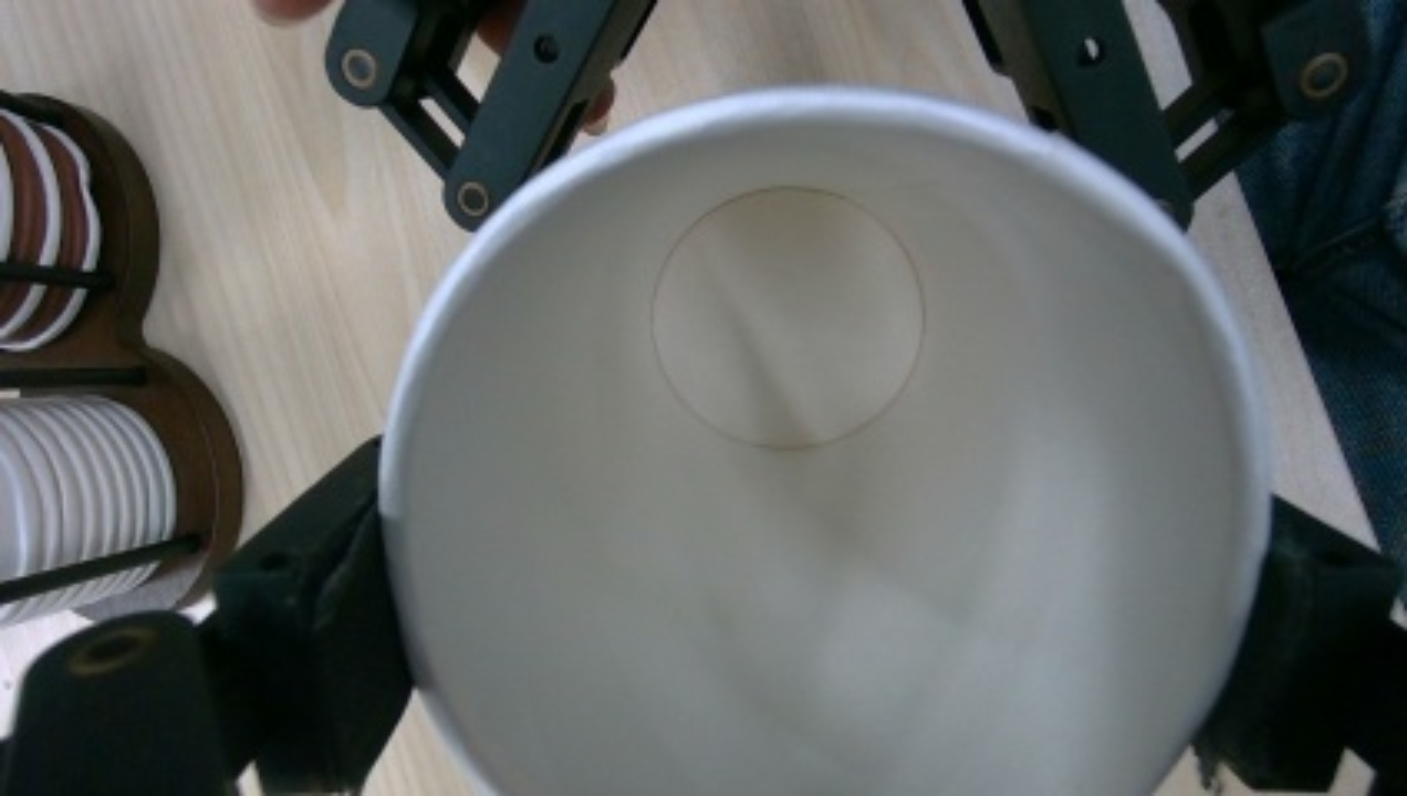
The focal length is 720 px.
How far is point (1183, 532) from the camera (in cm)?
7.1
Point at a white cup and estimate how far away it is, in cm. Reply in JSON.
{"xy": [827, 482], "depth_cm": 14.5}
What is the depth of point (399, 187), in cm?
24.5
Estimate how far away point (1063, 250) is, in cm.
7.0
